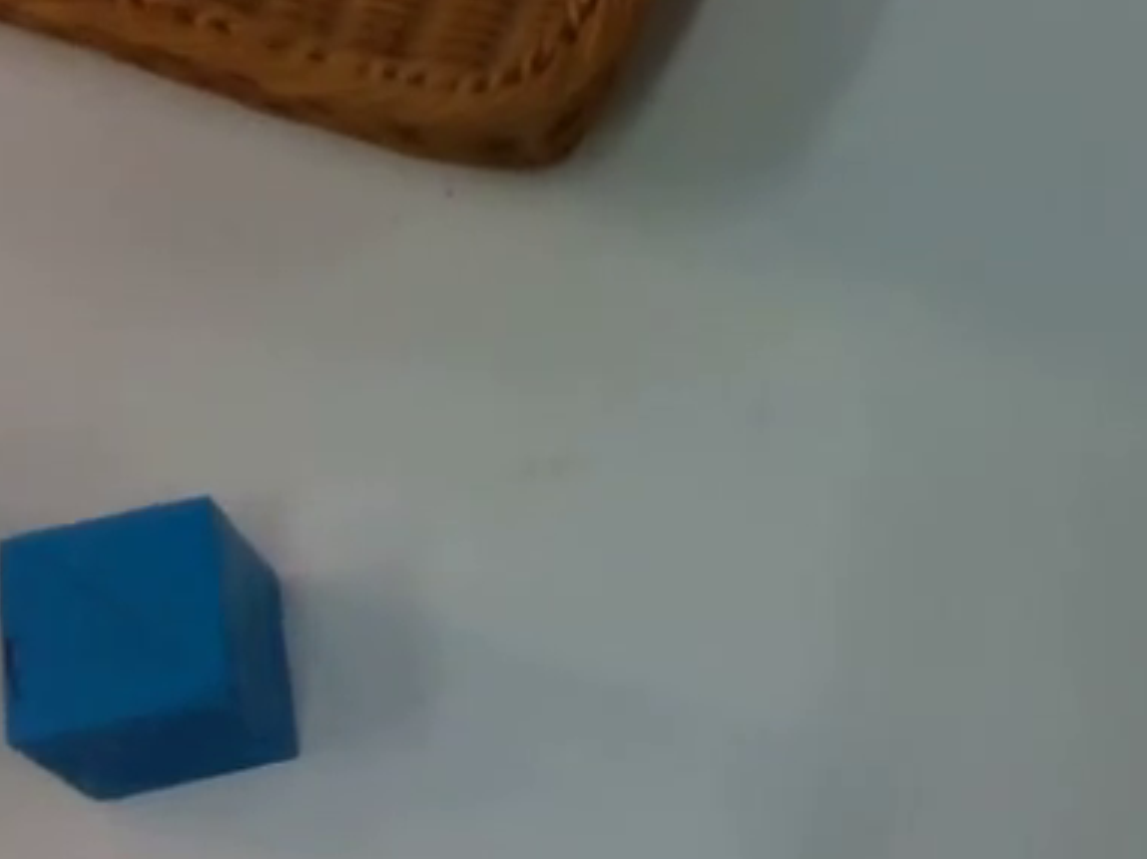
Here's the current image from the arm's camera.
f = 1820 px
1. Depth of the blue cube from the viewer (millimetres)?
403
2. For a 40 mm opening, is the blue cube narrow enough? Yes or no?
no
